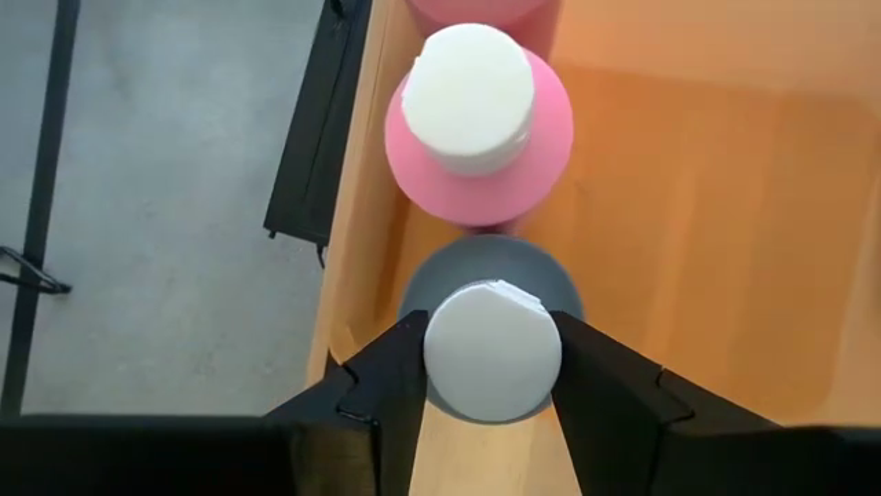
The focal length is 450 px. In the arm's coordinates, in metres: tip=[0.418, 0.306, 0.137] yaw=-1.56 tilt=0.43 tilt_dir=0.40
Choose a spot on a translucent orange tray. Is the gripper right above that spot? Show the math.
Translucent orange tray: at (690, 207)
Where the gripper would land: (485, 330)
Offset right in the picture ≈ 0.095 m
Offset up in the picture ≈ 0.048 m
Picture right, in the arm's axes = (cos(yaw), sin(yaw)) = (cos(-1.56), sin(-1.56)) = (0.011, -1.000)
Picture up, in the arm's axes = (-sin(yaw), cos(yaw)) = (1.000, 0.011)
Move = offset right × picture right + offset up × picture up = 0.095 × (0.011, -1.000) + 0.048 × (1.000, 0.011) = (0.049, -0.094) m
Goal = tip + move = (0.418, 0.306) + (0.049, -0.094) = (0.467, 0.212) m
Distance to move = √(0.049² + (-0.094)²) = 0.106 m
Lined up (within 0.02 m)? 0.106 ≥ 0.02, so no
